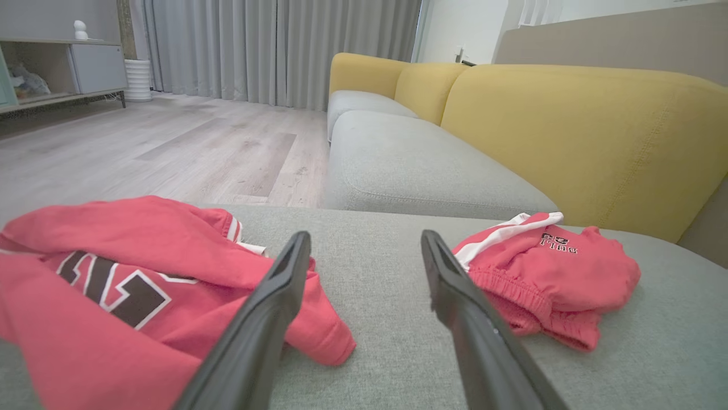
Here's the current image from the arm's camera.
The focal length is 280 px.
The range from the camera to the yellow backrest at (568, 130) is 0.731 meters.
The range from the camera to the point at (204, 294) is 0.165 meters.
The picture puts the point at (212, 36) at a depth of 2.856 meters.
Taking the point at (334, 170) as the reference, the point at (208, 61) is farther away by 2.194 meters.
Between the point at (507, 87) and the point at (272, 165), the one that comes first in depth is the point at (507, 87).
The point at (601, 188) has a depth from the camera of 0.634 meters.
